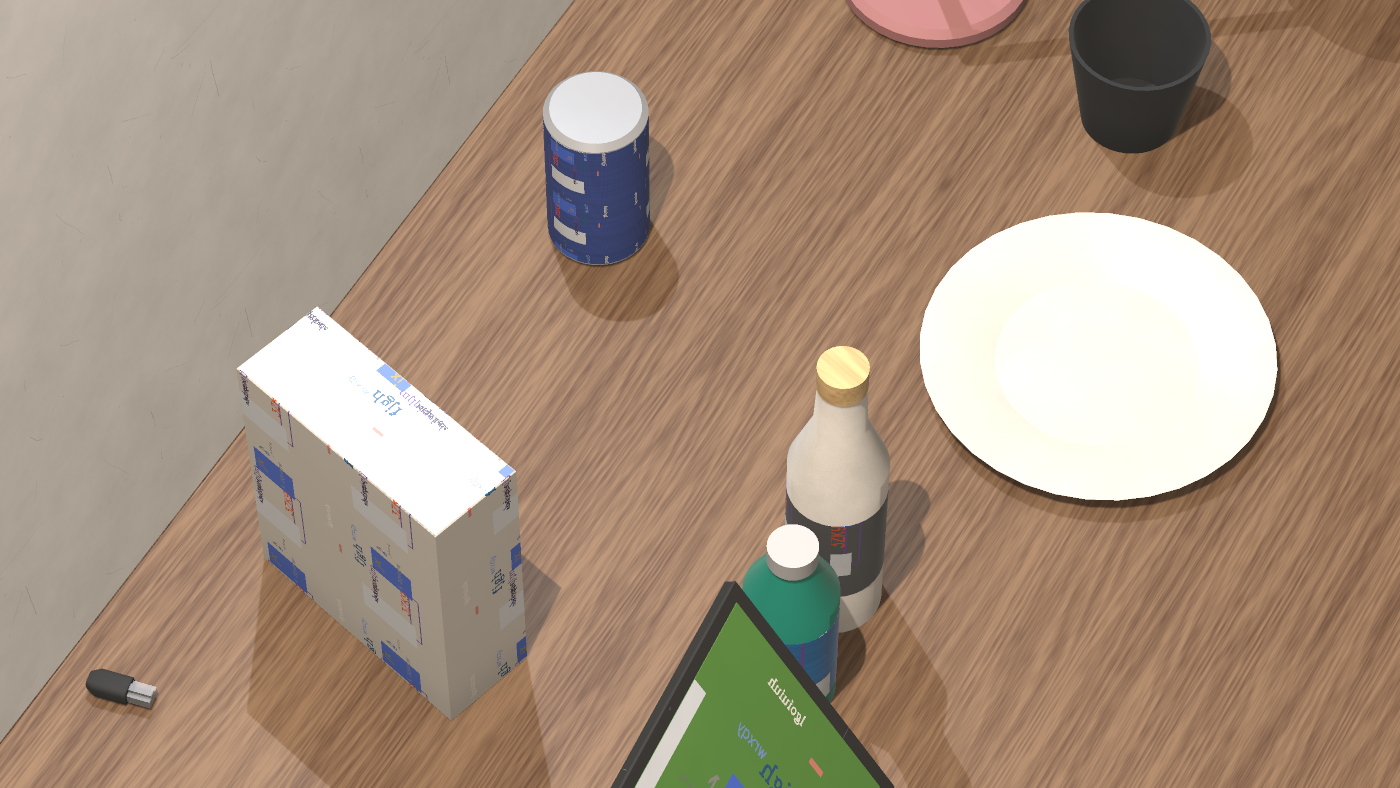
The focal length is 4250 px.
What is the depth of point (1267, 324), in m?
2.686
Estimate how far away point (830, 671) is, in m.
2.508
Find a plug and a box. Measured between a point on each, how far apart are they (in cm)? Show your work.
Plug: pixel (120, 688), depth ≈ 252.9 cm
Box: pixel (385, 511), depth ≈ 240.4 cm
Offset in the image plane ≈ 19.9 cm
Depth offset = 252.9 - 240.4 = 12.5 cm
Straight-line distance = sqrt(offset in the image plane^2 + depth offset^2) = sqrt(19.9^2 + 12.5^2) = 23.5 cm
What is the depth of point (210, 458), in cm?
353.9
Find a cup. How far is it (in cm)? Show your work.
Pixel: (1136, 68)
Opposite edges: (1075, 77), (1198, 77)
Size in the image = 1198 - 1075 = 123 px
Real size ≈ 7.9 cm
Distance from the camera = focal length * real size / size in the image = 4250 * 7.9 / 123 = 273.0 cm
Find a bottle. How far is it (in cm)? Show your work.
Pixel: (843, 483)
Opposite edges: (786, 487), (887, 491)
Size in the image = sqrt((887 - 786)^2 + (491 - 487)^2) = 101 px
Real size ≈ 5.9 cm
Distance from the camera = focal length * real size / size in the image = 4250 * 5.9 / 101 = 248.3 cm
